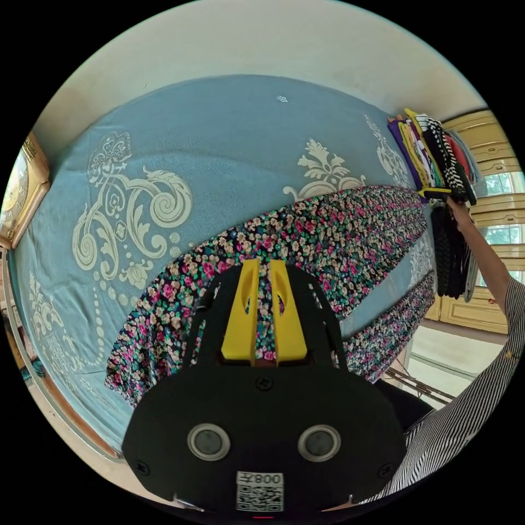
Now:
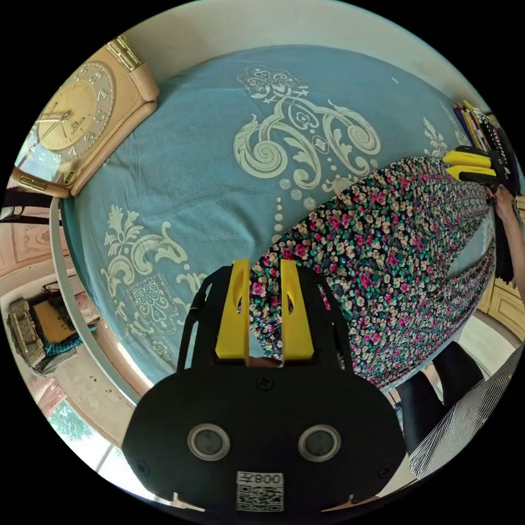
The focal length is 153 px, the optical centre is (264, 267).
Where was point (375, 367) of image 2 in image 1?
hidden
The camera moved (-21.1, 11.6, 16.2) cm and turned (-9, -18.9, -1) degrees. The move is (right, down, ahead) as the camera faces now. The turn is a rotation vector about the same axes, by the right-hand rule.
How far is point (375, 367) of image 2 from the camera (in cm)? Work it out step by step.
In image 1: hidden, so can't triangulate
Estimated depth ≈ 22.2 cm
